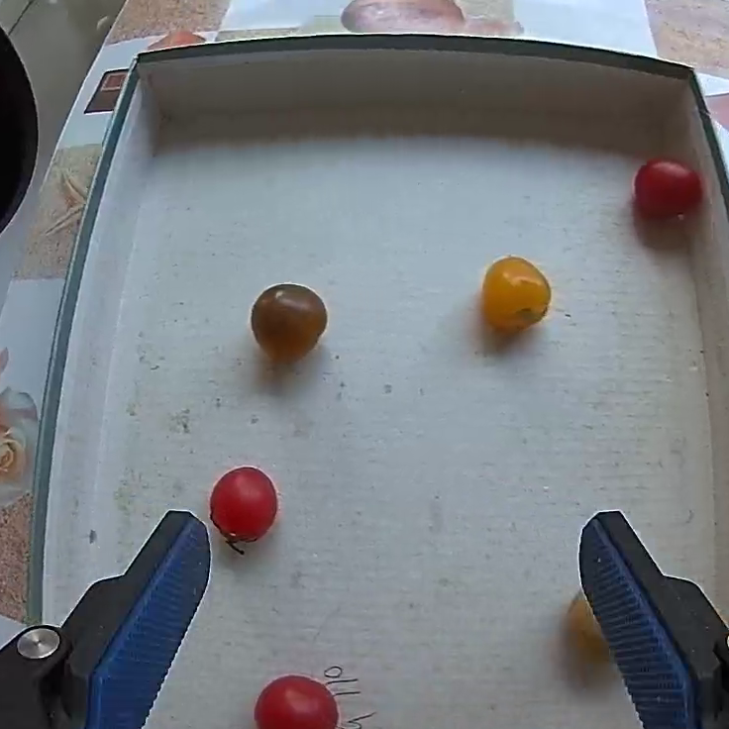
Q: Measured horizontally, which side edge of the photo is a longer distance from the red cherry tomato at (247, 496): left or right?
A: Right
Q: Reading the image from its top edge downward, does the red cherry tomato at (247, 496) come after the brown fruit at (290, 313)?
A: Yes
